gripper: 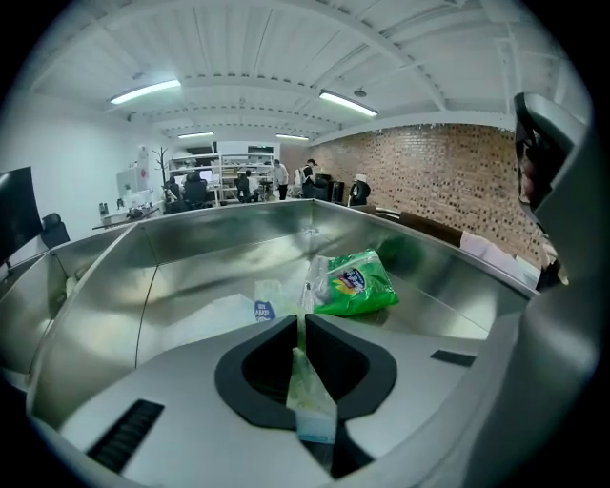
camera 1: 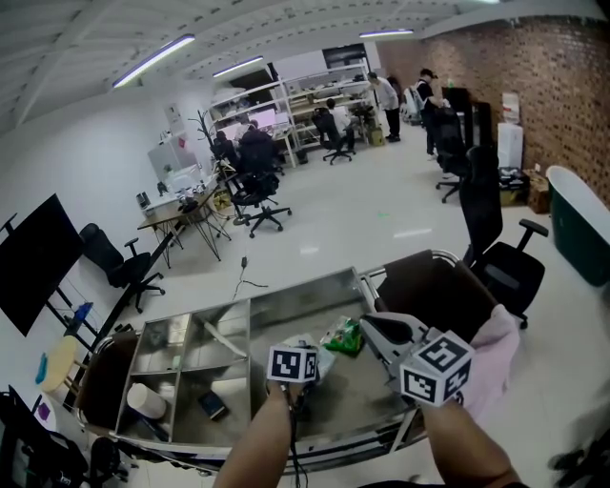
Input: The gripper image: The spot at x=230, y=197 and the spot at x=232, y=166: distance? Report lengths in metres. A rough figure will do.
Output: about 1.0 meters
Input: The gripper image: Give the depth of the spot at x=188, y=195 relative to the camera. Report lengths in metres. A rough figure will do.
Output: about 2.0 meters
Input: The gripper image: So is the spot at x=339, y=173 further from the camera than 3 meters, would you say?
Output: yes
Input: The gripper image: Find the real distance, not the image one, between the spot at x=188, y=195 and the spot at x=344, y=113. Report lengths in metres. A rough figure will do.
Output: about 4.1 meters
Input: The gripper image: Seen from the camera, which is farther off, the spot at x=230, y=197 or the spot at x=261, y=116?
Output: the spot at x=230, y=197
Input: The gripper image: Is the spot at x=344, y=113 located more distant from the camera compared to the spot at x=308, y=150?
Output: no
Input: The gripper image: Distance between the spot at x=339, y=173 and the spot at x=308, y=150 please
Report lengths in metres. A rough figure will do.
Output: about 1.6 meters
